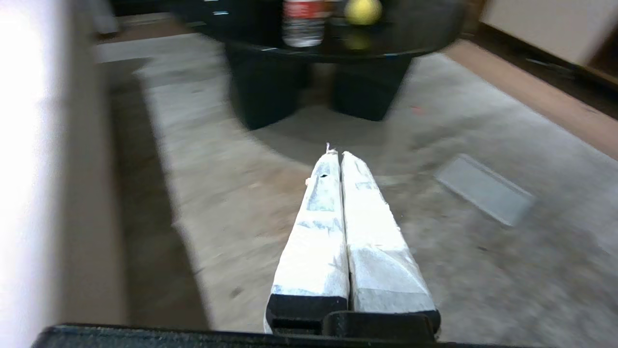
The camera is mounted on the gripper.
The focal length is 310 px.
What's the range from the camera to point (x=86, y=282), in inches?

15.1

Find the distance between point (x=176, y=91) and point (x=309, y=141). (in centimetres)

62.2

